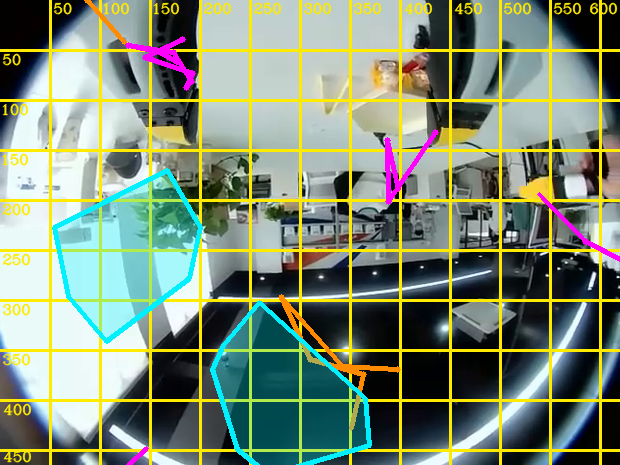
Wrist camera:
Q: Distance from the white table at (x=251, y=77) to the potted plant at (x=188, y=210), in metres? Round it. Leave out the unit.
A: 0.5
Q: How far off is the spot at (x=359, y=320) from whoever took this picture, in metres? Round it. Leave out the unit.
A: 3.4
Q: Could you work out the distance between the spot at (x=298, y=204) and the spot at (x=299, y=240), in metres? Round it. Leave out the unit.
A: 2.4
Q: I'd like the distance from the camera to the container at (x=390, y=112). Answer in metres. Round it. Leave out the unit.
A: 0.4
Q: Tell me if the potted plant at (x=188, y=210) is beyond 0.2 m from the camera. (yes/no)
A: Yes.
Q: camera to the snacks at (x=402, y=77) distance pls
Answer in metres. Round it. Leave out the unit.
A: 0.2
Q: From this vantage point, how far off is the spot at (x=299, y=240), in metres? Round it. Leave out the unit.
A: 5.2
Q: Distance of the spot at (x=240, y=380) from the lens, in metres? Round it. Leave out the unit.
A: 1.7
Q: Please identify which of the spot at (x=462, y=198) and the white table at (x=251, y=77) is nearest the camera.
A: white table at (x=251, y=77)
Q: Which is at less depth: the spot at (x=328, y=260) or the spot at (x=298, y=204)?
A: spot at (x=298, y=204)
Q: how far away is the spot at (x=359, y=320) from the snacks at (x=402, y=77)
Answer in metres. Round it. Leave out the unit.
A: 3.7
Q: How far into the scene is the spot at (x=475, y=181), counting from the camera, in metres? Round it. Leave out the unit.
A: 3.0
